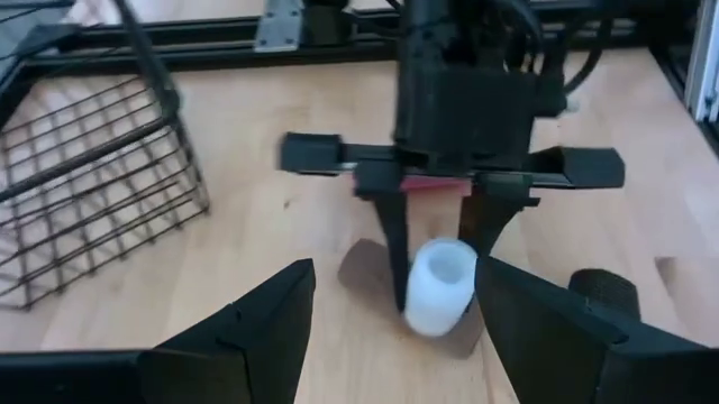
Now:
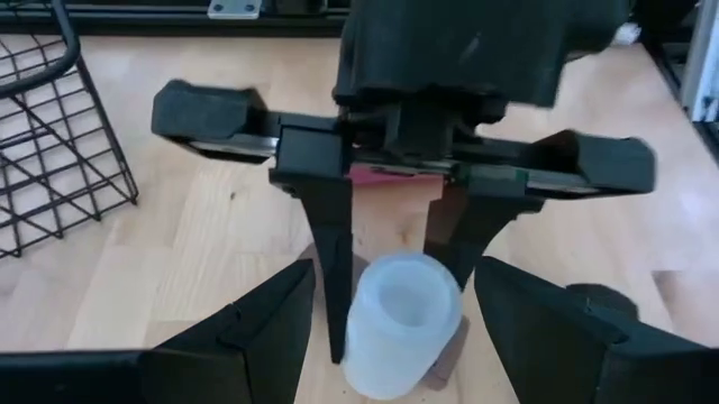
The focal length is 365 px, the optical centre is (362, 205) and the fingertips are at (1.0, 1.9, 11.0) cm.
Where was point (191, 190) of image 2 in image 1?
[252, 201]
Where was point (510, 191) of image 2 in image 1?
[517, 192]
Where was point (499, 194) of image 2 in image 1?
[508, 196]
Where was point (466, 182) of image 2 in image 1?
[485, 186]
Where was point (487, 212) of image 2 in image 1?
[500, 208]
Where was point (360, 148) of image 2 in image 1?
[410, 167]
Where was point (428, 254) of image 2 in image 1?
[461, 238]
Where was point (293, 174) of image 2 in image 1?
[370, 191]
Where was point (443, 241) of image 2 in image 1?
[471, 227]
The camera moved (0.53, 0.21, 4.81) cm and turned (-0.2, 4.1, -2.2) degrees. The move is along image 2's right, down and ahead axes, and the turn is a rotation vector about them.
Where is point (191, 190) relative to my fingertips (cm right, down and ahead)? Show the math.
Match in image 1: (252, 201)
Lens distortion: small
Without the rotation = (252, 201) rotated by (0.2, -4.1, 2.2) degrees = (223, 195)
Shift in x = 223 - 191 = 32 px
Pixels from centre = 223 - 362 = -139 px
Depth = (focal length · move right - pixels from centre · move ahead) / shift = (365 · 0.53 - (-139) · 4.81) / 32 = (193.45 - (-668.59)) / 32 = 862.04 / 32 = 26.9 cm
Right of the camera = (x - centre x) · depth / focal length = (191 - 362) · 26.9 / 365 = -12.6 cm
Down from the camera = (y - centre y) · depth / focal length = (190 - 205) · 26.9 / 365 = -1.1 cm
Offset = (right, down, depth) - fingertips = (-12.6, -1.1, 26.9) - (1.0, 1.9, 11.0) = (-13.6, -3.0, 15.9) cm
Between the fingers? no
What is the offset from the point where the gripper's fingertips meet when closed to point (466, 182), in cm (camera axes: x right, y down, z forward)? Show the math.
Match in image 1: (485, 186)
Lens distortion: small
Without the rotation = (485, 186) rotated by (0.2, -4.1, 2.2) degrees = (457, 189)
Shift in x = 457 - 466 = -9 px, too small to triangulate
Estimated depth ≈ 13.1 cm
Right of the camera = (x - centre x) · depth / focal length = (466 - 362) · 13.1 / 365 = 3.7 cm
Down from the camera = (y - centre y) · depth / focal length = (182 - 205) · 13.1 / 365 = -0.8 cm
Offset = (right, down, depth) - fingertips = (3.7, -0.8, 13.1) - (1.0, 1.9, 11.0) = (2.7, -2.7, 2.1) cm
Between the fingers? no
